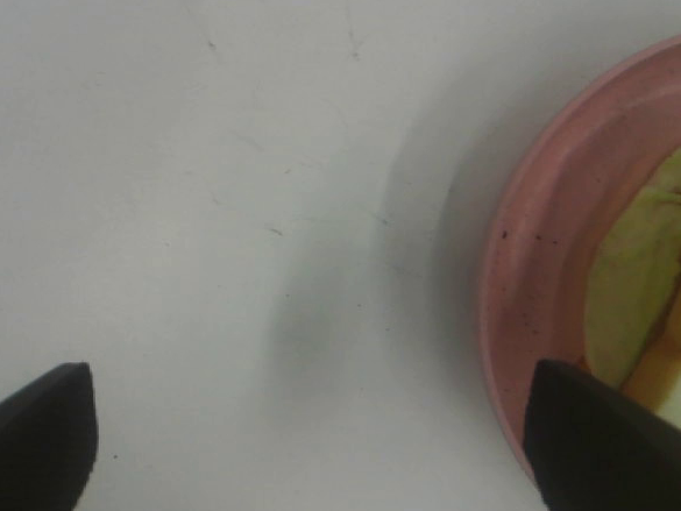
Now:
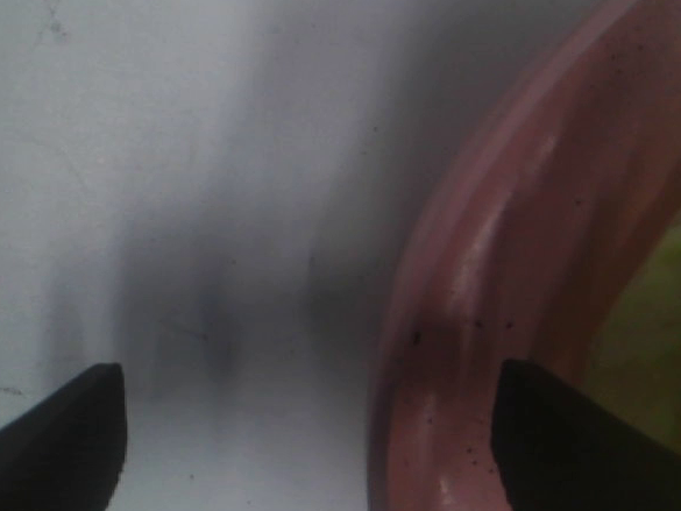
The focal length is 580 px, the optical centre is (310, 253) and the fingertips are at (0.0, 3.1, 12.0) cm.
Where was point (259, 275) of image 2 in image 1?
[421, 190]
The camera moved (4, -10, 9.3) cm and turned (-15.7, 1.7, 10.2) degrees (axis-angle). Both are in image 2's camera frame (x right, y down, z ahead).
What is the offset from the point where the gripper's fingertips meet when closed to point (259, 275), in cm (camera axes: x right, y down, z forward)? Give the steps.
Same point in image 1: (421, 190)
Lens distortion: small
With the camera's turn undone = (421, 190) rotated by (15.7, -1.7, -10.2) degrees = (382, 2)
Disparity in y = 2 − 275 = -273 px
Pixels from centre = 2 − 253 = -251 px
Depth = (focal length × move down − pixels from centre × move ahead) / disparity = (580 × (-10) − (-251) × 9.3) / (-273) = (-5800 − (-2334.3)) / (-273) = -3465.7 / (-273) = 12.7 cm
Right of the camera = (x − centre x) × depth / focal length = (259 − 310) × 12.7 / 580 = -1.1 cm
Down from the camera = (y − centre y) × depth / focal length = (275 − 253) × 12.7 / 580 = 0.5 cm
From the fingertips = (right, down, depth) − fingertips = (-1.1, 0.5, 12.7) − (0.0, 3.1, 12.0) = (-1.1, -2.6, 0.7) cm
Between the fingers? no
